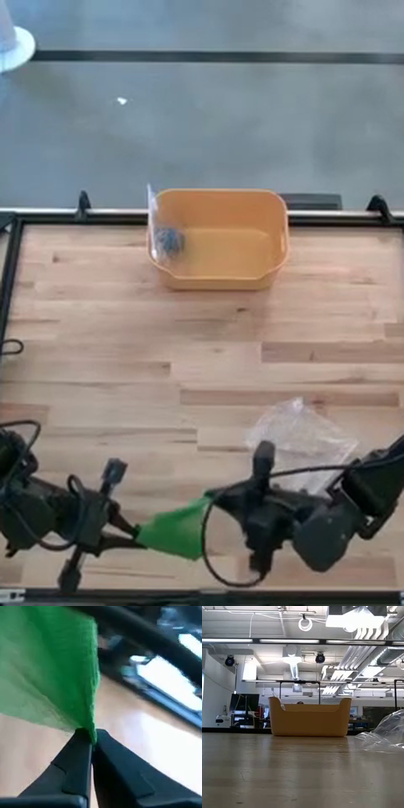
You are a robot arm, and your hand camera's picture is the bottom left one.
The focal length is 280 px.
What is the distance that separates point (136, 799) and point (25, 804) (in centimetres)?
3.1

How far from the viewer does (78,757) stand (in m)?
0.08

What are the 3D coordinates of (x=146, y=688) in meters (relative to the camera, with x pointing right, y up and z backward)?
(0.100, 0.044, -0.642)

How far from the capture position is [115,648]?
1.963 feet

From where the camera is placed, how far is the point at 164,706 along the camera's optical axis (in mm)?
673

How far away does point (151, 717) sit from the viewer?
0.59 metres

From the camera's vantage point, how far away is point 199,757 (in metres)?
0.61

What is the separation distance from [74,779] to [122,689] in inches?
21.01

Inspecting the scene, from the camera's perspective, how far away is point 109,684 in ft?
1.89

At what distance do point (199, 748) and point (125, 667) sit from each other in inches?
9.61

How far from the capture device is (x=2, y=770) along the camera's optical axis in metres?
0.28

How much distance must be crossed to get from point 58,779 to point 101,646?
56.0 centimetres

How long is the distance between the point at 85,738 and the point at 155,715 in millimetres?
532

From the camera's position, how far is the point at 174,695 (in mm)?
733

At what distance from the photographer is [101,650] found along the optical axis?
23.75 inches

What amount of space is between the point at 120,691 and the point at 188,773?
20.2 centimetres

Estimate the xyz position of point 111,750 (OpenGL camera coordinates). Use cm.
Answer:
(0.3, -1.3, -8.6)

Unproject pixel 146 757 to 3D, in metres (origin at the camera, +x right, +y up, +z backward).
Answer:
(0.074, -0.084, -0.482)
